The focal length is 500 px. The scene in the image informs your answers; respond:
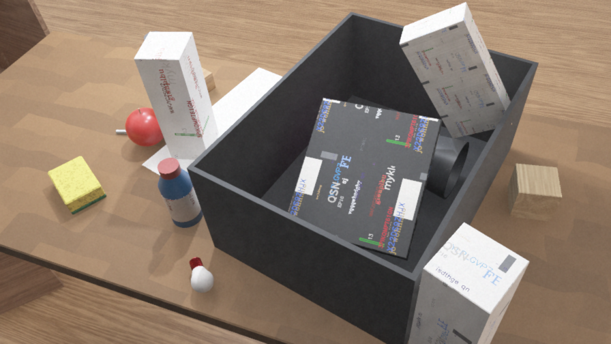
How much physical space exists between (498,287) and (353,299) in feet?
0.644

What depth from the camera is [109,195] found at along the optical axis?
32.13 inches

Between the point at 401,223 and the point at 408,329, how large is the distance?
136 millimetres

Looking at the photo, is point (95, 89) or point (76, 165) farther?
point (95, 89)

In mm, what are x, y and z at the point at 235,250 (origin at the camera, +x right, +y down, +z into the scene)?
(-97, 108, 697)

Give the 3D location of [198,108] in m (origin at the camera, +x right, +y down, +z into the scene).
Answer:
(-0.167, -0.100, 0.788)

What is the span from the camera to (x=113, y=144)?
898 millimetres

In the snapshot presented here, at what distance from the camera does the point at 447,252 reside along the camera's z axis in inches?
18.26

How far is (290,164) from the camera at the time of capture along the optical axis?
82.8cm

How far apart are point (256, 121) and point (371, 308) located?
291 mm

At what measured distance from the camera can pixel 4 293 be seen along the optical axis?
1626mm

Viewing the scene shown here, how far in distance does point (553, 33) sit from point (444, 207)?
2.212 m

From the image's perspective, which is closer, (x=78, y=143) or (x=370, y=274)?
(x=370, y=274)

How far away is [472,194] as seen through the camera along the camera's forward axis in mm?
622

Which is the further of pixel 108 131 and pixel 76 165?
pixel 108 131

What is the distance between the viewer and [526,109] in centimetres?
218.0

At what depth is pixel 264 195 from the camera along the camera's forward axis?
2.592ft
